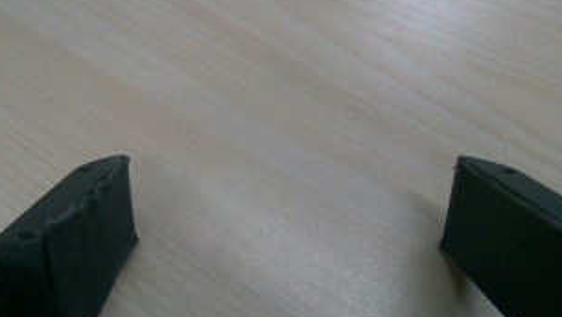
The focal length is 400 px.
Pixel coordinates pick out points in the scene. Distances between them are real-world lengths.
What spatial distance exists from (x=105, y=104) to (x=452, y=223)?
0.10 meters

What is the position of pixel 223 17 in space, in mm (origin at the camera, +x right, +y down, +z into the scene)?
(-20, -50, 140)

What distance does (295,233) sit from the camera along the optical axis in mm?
108

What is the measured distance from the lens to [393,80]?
0.13 metres

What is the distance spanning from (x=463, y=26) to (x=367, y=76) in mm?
43

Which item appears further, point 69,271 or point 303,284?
point 303,284

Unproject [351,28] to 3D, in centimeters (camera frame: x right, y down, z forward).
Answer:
(2.4, -4.6, 14.1)

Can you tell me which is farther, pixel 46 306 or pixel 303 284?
pixel 303 284

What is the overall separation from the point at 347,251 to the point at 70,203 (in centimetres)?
6.9

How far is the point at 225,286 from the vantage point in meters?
0.10

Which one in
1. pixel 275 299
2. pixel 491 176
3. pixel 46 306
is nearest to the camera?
pixel 46 306

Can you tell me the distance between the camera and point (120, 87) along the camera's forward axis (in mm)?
125

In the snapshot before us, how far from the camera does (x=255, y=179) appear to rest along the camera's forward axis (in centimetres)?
11.4

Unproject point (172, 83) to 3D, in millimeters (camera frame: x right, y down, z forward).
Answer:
(-35, -24, 126)

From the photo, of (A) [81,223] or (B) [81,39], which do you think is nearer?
(A) [81,223]

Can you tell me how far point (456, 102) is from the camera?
130 mm

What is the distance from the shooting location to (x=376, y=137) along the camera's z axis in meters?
0.12

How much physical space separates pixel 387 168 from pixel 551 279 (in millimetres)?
55

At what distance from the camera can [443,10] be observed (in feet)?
0.49

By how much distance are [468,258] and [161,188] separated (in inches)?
3.04

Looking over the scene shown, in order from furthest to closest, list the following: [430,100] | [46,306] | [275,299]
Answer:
[430,100], [275,299], [46,306]

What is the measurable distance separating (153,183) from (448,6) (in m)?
0.12

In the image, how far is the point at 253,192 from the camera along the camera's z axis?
112 millimetres
